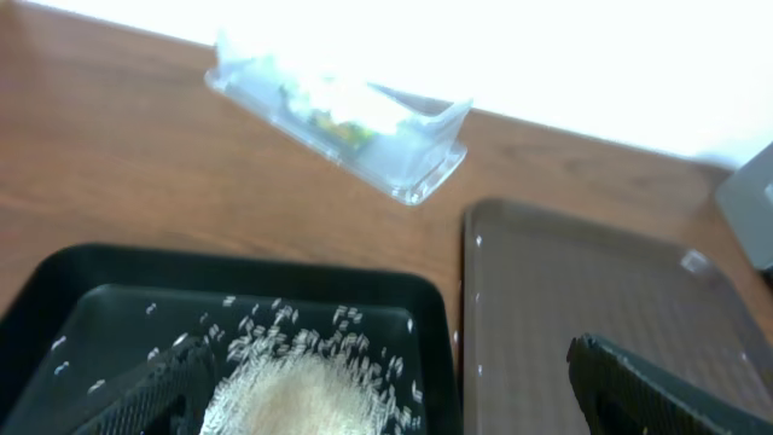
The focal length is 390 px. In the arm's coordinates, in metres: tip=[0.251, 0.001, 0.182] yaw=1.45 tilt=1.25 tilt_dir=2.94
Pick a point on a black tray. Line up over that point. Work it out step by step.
Black tray: at (94, 285)
Spot straight below the gripper: below the image
Error right in the image ≈ -0.175 m
Error up in the image ≈ 0.119 m
Image right, in the arm's axes = (cos(yaw), sin(yaw)) = (cos(1.45), sin(1.45)) = (0.121, 0.993)
Image up, in the arm's axes = (-sin(yaw), cos(yaw)) = (-0.993, 0.121)
Move = error right · image right + error up · image up = -0.175 · (0.121, 0.993) + 0.119 · (-0.993, 0.121) = (-0.139, -0.159) m
Goal = tip + move = (0.251, 0.001) + (-0.139, -0.159) = (0.112, -0.158) m
Length of the move = √((-0.139)² + (-0.159)²) = 0.211 m
Lined up before moving (within 0.02 m)? 0.211 ≥ 0.02, so no
